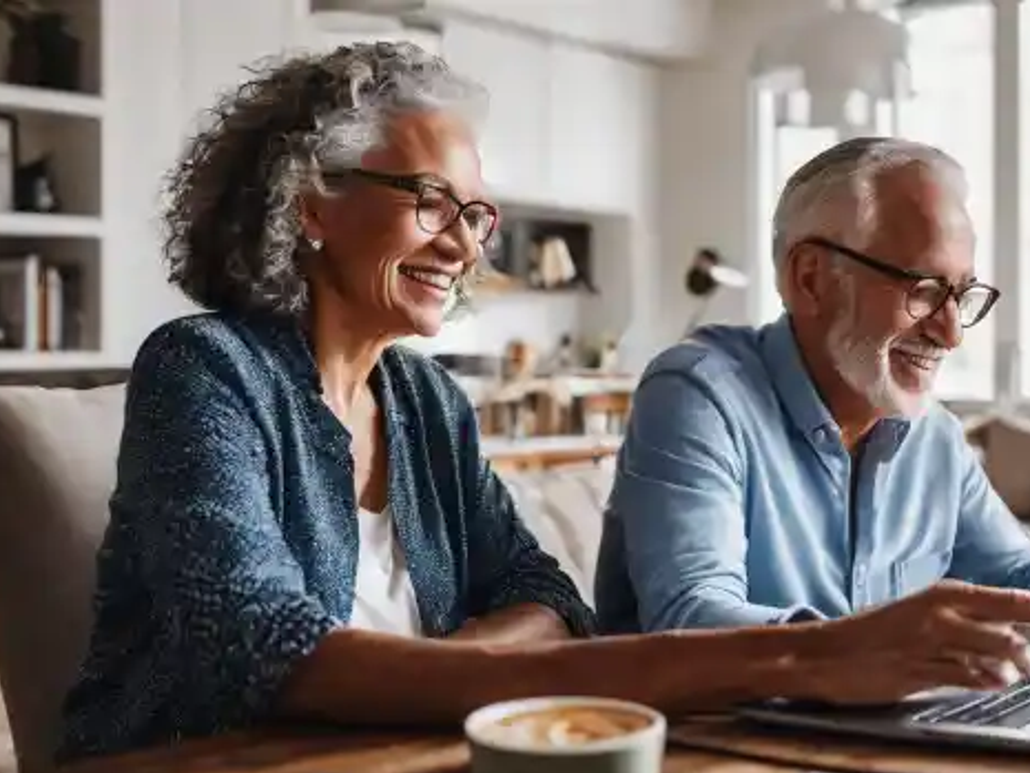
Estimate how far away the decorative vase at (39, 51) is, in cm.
464.1
